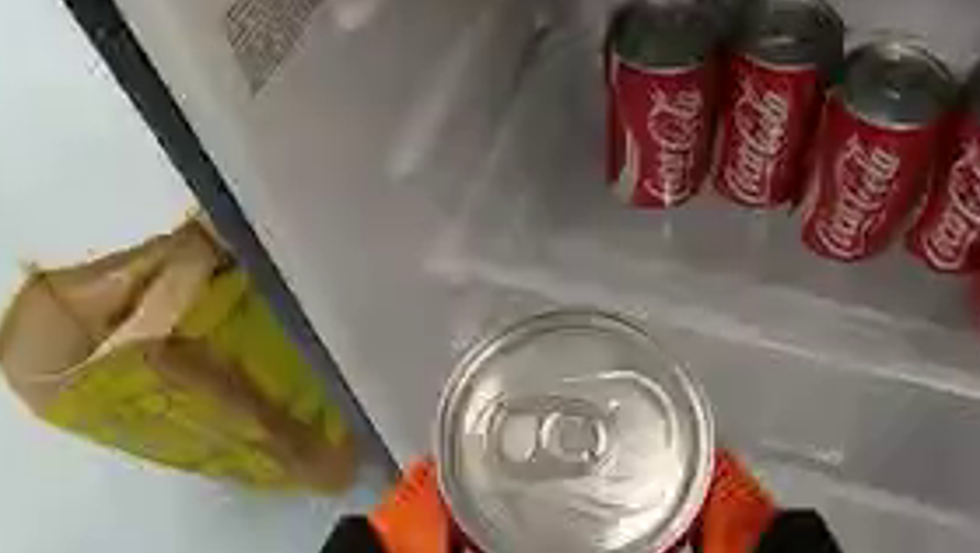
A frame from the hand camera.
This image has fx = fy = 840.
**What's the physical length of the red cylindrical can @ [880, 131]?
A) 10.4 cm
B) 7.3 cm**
A

